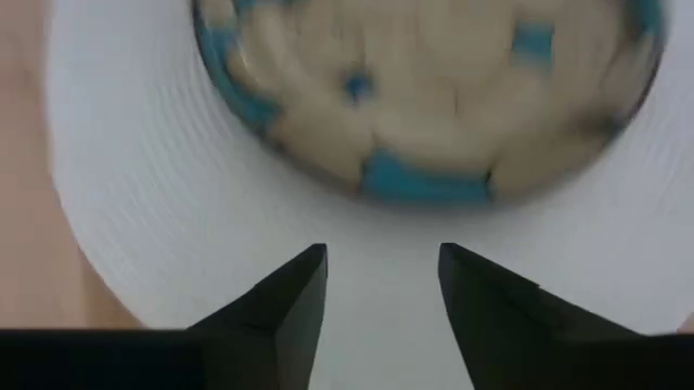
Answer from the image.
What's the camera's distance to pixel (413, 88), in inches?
6.3 in
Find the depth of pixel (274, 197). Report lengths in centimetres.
15.8 cm
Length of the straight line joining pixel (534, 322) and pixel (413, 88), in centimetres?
12.3 cm
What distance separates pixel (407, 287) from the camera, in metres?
0.152 m
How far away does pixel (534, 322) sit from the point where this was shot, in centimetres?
6.1 cm
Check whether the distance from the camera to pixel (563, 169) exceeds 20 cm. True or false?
False
